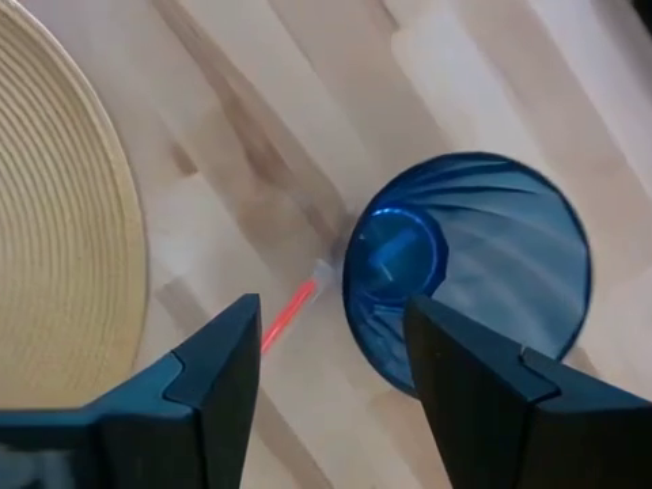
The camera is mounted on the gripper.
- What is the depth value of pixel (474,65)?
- 266 millimeters
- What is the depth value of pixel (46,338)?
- 244 millimeters
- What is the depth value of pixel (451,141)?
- 267 millimeters
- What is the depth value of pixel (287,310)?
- 261 millimeters
